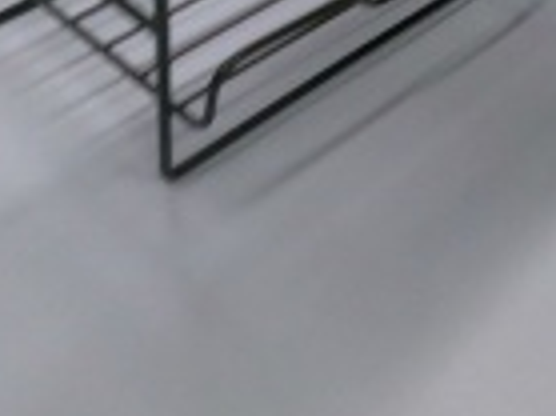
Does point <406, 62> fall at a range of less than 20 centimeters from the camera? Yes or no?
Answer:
No
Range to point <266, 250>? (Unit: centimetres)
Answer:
27.5 centimeters
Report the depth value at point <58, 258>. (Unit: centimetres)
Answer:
26.5 centimeters
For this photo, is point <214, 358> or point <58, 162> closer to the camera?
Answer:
Point <214, 358>
